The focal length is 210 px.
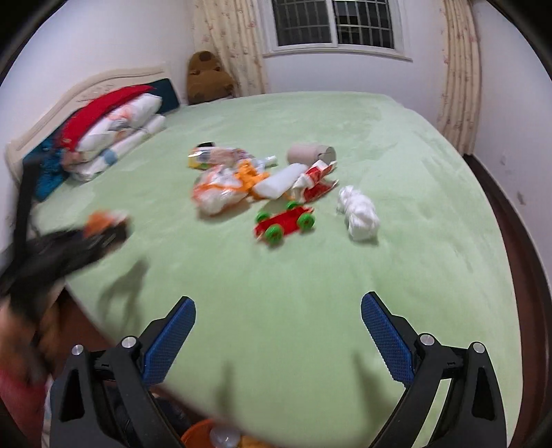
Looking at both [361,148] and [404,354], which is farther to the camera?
[361,148]

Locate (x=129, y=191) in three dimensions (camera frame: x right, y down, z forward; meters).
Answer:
(-0.391, -0.127, 0.450)

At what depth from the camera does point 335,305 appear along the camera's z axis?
172mm

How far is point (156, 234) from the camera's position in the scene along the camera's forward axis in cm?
28.5

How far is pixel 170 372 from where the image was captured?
0.483 feet

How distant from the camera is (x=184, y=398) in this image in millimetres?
129

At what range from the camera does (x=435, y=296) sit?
0.16 meters

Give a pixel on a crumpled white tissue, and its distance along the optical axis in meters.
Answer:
(359, 212), 0.205 meters

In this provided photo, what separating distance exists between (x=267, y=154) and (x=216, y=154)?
0.13 metres

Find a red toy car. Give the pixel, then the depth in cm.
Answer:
[285,224], 23.7 cm

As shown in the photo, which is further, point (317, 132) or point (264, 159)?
point (317, 132)

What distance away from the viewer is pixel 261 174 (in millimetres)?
307

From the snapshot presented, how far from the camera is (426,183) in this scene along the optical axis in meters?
0.29

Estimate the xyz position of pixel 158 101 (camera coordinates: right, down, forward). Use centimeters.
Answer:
(-75.7, -87.2, 97.3)

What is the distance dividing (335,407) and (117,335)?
0.24 metres

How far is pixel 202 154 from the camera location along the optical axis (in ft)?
1.12

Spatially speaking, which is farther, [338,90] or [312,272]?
[338,90]

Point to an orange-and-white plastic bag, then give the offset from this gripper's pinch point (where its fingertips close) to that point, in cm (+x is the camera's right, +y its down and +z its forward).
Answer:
[221, 190], offset (-7.6, -10.2, 14.0)

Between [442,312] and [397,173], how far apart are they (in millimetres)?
260

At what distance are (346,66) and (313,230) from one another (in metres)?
2.19
